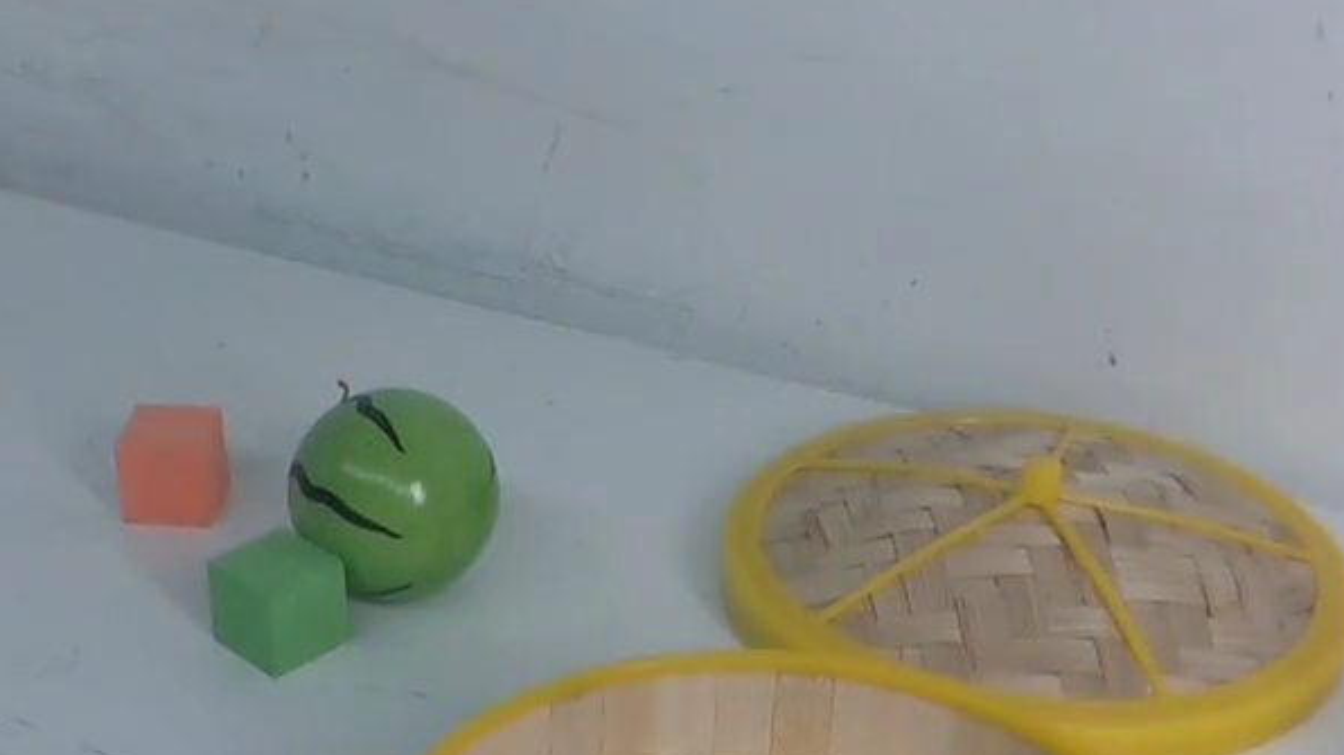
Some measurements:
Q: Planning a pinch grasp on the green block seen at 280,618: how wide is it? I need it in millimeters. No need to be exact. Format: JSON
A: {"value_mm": 53}
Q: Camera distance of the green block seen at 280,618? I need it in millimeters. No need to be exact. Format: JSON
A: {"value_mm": 705}
